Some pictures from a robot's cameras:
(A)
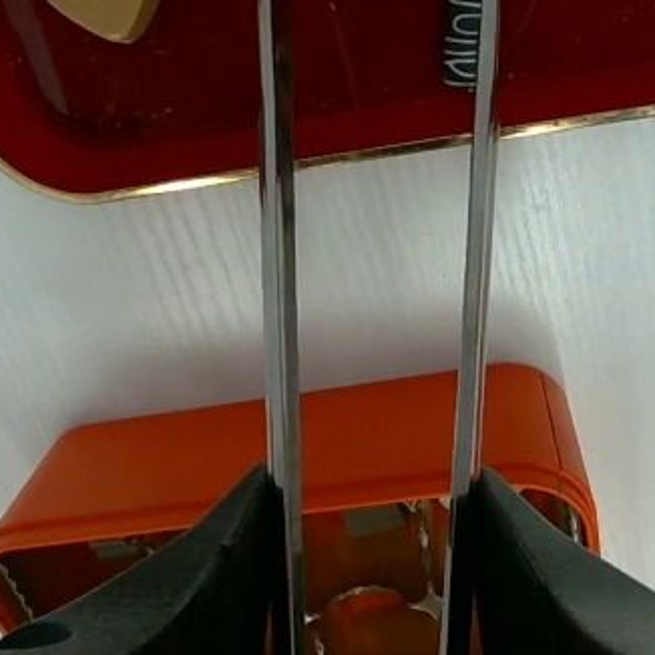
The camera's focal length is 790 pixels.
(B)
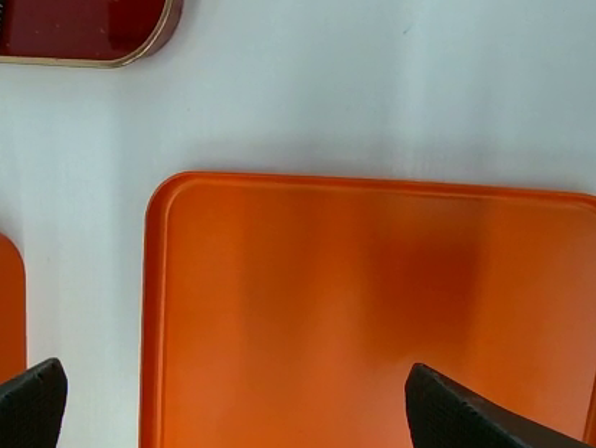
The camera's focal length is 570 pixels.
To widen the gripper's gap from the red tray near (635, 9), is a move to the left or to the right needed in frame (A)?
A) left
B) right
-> A) left
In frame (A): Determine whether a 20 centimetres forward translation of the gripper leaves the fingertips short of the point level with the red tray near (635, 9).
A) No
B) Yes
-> A) No
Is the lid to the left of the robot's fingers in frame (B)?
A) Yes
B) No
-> B) No
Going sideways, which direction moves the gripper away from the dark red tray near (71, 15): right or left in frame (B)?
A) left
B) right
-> B) right
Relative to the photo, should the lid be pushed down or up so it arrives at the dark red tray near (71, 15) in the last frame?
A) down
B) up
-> B) up
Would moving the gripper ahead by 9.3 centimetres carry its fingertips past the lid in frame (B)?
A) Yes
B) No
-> A) Yes
